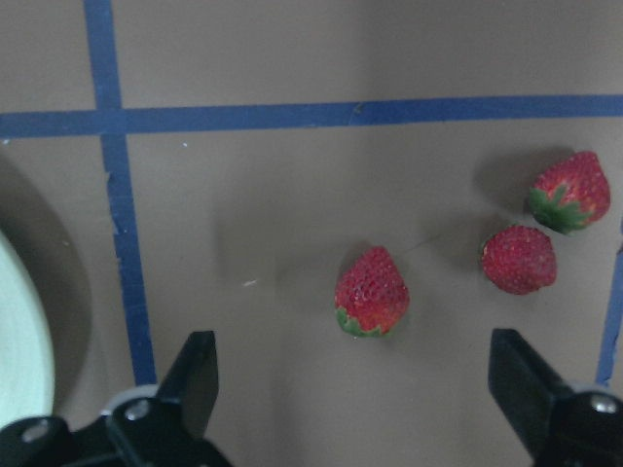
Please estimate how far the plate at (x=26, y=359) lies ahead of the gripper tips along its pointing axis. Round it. 2 cm
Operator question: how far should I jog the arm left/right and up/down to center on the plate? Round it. 13 cm left, 2 cm down
